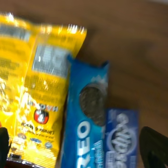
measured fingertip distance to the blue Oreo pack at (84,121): 63 mm.
